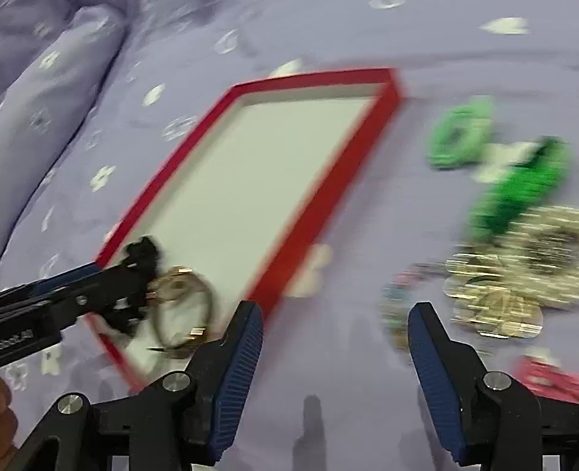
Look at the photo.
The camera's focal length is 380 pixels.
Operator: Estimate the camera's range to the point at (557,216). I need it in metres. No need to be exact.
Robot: ~0.15 m
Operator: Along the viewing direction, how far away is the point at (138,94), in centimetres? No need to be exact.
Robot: ~56 cm
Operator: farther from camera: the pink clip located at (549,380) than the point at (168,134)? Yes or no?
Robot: no
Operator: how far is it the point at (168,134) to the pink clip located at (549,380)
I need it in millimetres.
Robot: ~452 mm
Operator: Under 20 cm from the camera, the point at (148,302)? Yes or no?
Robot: no
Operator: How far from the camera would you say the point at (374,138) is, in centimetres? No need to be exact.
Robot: ~26 cm
